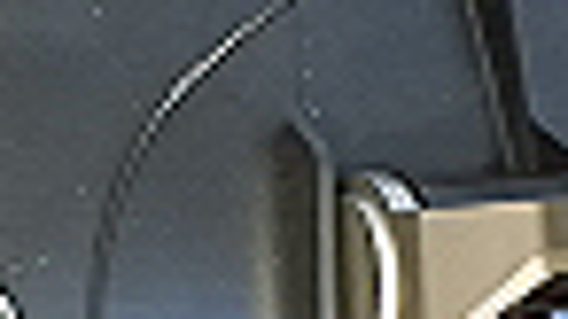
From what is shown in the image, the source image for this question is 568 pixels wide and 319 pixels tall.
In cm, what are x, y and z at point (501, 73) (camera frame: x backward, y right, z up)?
(-57.9, 18.0, 7.1)

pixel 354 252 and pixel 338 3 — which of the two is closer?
pixel 354 252

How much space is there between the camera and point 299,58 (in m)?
0.550

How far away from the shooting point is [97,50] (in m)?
0.452

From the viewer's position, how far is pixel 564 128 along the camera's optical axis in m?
0.577

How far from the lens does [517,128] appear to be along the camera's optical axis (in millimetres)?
565

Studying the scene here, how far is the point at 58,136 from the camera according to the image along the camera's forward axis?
16.90 inches

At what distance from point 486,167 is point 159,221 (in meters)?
0.279

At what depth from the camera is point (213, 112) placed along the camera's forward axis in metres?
0.471

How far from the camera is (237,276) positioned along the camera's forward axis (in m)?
0.441

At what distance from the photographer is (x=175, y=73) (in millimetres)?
468

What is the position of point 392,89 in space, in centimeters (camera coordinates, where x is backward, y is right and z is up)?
(-57.2, 8.8, 5.7)

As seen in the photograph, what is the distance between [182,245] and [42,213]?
3.40 inches

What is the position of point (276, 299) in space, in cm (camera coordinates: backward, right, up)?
(-44.1, -0.5, -8.9)

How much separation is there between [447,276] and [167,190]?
185mm

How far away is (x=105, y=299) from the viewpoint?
413 mm

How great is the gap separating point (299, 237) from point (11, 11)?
23.1 centimetres

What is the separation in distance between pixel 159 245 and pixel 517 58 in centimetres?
33.8

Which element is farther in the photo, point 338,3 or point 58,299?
point 338,3

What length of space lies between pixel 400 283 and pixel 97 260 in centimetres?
18.0
